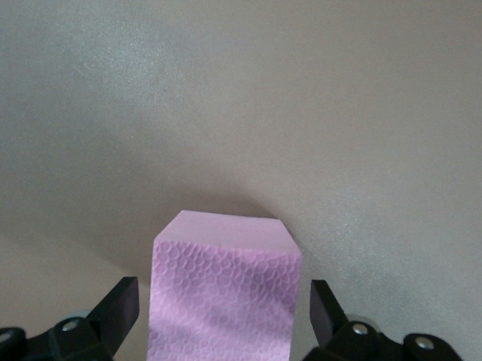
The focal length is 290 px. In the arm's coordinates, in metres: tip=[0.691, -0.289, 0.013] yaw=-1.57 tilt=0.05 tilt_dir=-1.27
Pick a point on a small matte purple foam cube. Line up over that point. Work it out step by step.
Small matte purple foam cube: pixel (224, 278)
Going straight down, the gripper lands at: (225, 293)
Error right in the image ~ 0.002 m
Error up in the image ~ 0.026 m
Image right, in the arm's axes = (cos(yaw), sin(yaw)) = (cos(-1.57), sin(-1.57)) = (0.001, -1.000)
Image up, in the arm's axes = (-sin(yaw), cos(yaw)) = (1.000, 0.001)
Move = error right * image right + error up * image up = 0.002 * (0.001, -1.000) + 0.026 * (1.000, 0.001) = (0.026, -0.002) m
New position = tip + move = (0.691, -0.289) + (0.026, -0.002) = (0.717, -0.291) m
Distance to move = sqrt(0.026**2 + (-0.002)**2) = 0.026 m
Lined up already (within 0.02 m)? 0.026 >= 0.02, so no
